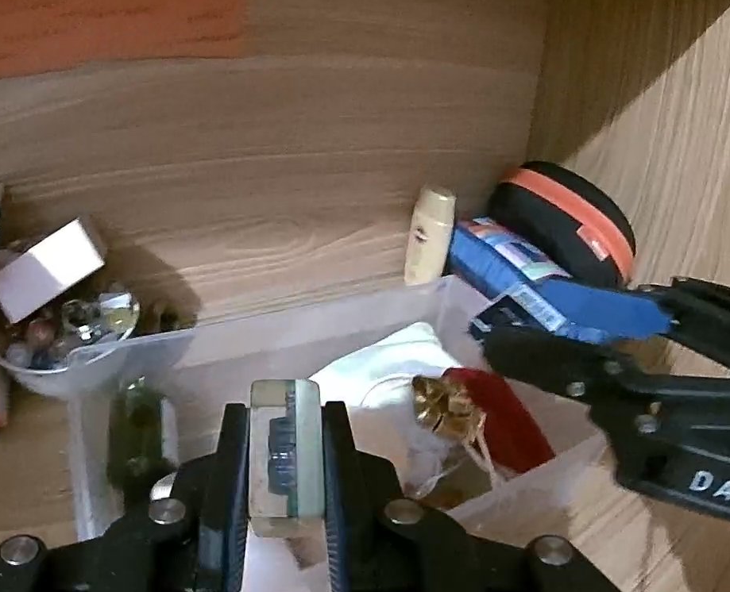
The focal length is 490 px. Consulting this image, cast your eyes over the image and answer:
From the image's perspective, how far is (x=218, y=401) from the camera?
0.985 feet

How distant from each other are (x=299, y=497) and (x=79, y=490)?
124 millimetres

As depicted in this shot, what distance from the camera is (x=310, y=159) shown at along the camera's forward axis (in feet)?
1.27

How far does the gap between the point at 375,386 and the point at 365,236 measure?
21.2cm

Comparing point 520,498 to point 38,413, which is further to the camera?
point 38,413

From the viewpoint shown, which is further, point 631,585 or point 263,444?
point 631,585

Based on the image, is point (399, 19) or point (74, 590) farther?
point (399, 19)

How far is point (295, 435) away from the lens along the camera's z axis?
107 millimetres

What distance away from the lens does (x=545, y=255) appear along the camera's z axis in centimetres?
43.0

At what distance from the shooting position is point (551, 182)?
1.381ft

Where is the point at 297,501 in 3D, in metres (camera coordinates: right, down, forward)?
(-0.013, 0.044, 0.097)

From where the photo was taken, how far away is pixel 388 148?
422 mm

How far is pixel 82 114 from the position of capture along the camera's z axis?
0.27 meters

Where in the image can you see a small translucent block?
(285, 457)

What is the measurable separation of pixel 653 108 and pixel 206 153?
38.8 cm

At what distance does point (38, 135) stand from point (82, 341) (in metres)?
0.15

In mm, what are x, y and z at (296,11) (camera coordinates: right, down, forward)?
(-43, -212, 316)

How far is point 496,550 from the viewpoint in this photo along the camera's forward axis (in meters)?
0.08
